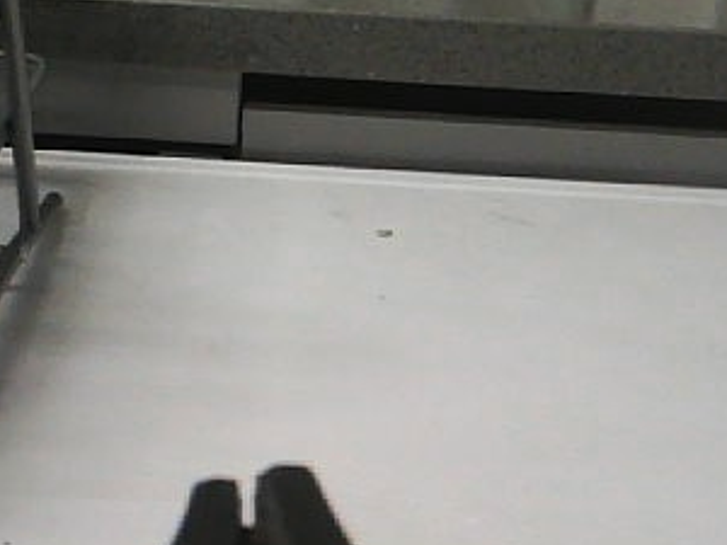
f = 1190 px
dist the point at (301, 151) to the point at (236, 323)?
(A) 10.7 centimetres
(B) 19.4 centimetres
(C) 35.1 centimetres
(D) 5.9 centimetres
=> B
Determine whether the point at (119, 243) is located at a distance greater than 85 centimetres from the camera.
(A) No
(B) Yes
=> A
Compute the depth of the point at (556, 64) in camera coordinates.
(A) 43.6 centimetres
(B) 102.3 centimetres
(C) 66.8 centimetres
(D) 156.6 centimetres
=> C
